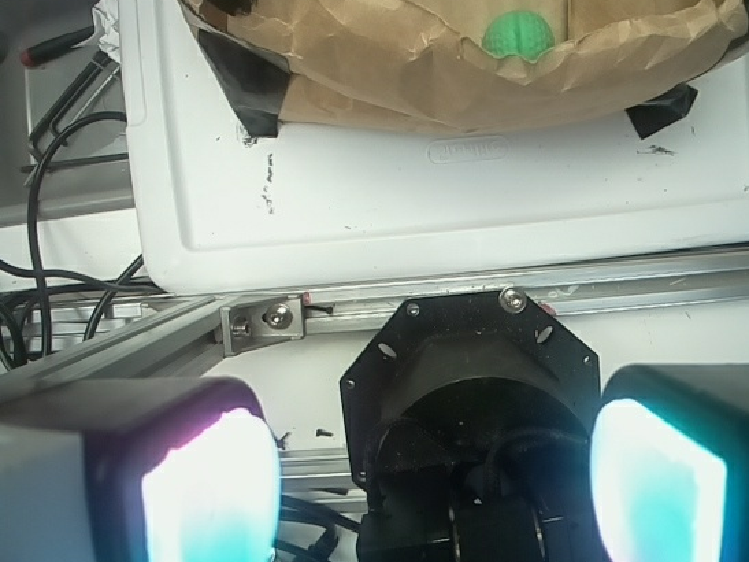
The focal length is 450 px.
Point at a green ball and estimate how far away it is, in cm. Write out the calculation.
Pixel: (522, 33)
Edges: (486, 30), (554, 39)
Apparent size = sqrt((554 - 486)^2 + (39 - 30)^2) = 69 px
Actual size: about 3.9 cm
Distance from the camera = focal length * actual size / apparent size = 450 * 3.9 / 69 = 25.4 cm
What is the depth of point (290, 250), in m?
0.28
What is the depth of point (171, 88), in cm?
27.9
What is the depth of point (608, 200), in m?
0.28
